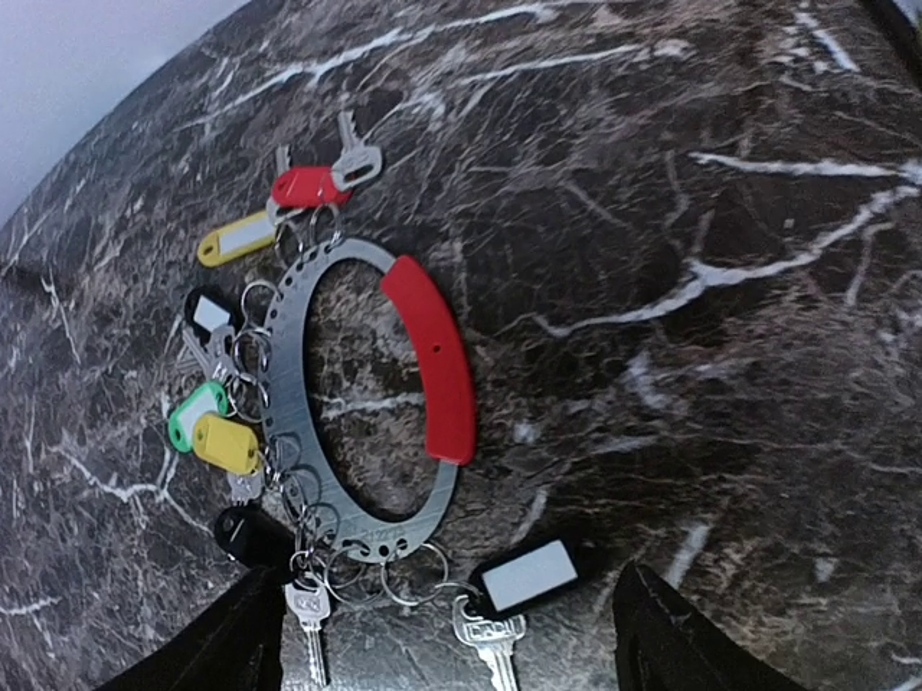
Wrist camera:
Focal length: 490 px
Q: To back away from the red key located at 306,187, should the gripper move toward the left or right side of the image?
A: right
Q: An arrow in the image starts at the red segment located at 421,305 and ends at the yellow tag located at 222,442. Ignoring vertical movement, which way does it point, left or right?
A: left
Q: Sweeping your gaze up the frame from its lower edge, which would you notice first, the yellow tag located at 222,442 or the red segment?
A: the yellow tag
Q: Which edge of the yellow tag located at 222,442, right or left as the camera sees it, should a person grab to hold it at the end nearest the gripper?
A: right
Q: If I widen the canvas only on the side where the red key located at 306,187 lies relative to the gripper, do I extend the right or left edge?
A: left
